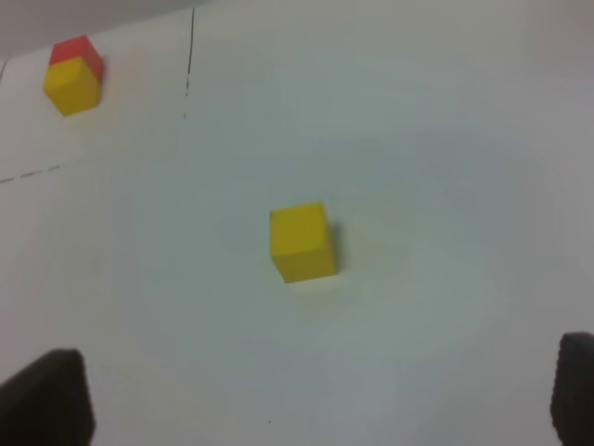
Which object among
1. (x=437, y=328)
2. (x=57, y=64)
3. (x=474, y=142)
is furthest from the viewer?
(x=57, y=64)

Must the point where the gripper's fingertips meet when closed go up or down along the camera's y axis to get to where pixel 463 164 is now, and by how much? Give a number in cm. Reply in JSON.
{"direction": "up", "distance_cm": 7.8}

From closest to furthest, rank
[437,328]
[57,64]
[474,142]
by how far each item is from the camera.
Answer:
1. [437,328]
2. [474,142]
3. [57,64]

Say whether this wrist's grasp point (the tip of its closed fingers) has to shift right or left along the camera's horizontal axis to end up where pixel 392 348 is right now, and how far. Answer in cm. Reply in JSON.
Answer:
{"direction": "right", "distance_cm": 5.7}

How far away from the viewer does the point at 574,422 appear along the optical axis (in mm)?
111

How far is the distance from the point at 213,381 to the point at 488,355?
6.95 inches

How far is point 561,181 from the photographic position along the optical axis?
0.404 m

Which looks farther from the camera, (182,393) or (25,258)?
(25,258)

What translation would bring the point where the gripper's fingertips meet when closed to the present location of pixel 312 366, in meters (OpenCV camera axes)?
(0.006, 0.060, 0.245)

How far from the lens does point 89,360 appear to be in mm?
409

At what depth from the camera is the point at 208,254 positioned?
1.453ft

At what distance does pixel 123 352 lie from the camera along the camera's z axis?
0.406 m

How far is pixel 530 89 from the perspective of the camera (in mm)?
465

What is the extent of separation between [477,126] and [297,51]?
0.212m

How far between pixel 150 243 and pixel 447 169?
24.7 cm

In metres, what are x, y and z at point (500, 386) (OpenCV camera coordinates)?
(0.120, 0.093, 0.329)

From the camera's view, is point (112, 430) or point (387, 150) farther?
point (387, 150)

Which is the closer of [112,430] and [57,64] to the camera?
[112,430]

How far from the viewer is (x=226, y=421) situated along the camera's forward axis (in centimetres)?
35.6

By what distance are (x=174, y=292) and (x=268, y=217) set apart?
93mm

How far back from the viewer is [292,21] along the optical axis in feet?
1.996

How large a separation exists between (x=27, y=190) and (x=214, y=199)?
20.0 cm

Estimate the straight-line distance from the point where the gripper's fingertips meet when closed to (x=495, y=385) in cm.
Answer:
24.7

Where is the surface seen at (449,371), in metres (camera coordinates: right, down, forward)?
(0.094, 0.088, 0.341)

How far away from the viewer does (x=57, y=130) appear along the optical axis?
59.1 cm

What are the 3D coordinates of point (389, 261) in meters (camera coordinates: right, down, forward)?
(0.067, 0.025, 0.398)

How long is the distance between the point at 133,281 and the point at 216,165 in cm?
12.7
